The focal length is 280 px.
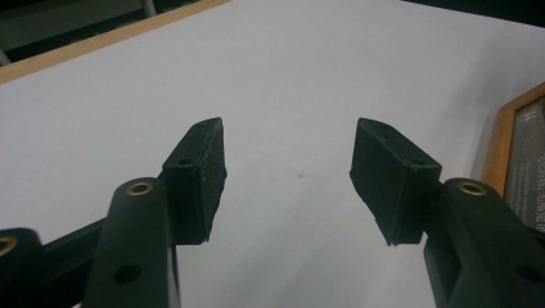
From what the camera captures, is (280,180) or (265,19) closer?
(280,180)

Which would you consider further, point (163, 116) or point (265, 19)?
point (265, 19)

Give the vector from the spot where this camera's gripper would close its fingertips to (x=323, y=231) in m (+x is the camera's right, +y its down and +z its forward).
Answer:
(0.026, 0.051, 0.060)

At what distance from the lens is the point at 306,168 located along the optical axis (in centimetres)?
20.3

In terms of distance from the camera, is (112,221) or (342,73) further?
(342,73)

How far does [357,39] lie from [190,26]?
228mm

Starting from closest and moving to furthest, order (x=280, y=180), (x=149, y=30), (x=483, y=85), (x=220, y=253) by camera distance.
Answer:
1. (x=220, y=253)
2. (x=280, y=180)
3. (x=483, y=85)
4. (x=149, y=30)

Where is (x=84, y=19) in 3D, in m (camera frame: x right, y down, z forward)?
(-0.903, -0.645, 1.325)

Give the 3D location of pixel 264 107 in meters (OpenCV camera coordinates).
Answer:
(-0.008, -0.043, 0.255)

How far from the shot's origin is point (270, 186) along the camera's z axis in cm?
19.1

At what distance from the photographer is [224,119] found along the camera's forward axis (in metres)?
0.242

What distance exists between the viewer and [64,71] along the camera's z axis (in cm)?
30.1

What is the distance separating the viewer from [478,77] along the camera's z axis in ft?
0.971

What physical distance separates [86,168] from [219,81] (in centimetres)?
14.4

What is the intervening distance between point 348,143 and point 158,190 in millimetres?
175

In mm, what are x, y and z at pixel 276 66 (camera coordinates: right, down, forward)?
(5, -98, 309)

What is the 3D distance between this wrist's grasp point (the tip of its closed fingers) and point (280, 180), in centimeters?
9.1

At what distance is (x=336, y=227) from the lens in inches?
6.68

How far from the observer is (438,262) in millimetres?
71

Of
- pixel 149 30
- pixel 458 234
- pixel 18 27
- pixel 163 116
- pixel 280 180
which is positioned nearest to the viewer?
pixel 458 234

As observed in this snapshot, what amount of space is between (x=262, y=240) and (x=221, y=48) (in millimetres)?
258

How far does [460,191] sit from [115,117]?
0.845 feet

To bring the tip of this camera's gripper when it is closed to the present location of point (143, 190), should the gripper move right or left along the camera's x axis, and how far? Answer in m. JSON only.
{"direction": "left", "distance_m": 0.040}

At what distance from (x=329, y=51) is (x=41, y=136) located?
0.985ft

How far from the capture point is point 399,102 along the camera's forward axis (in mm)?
263

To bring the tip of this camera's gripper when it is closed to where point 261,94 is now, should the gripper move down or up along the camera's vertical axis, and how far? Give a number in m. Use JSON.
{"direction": "up", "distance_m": 0.053}

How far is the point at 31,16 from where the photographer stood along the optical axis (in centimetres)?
118.3
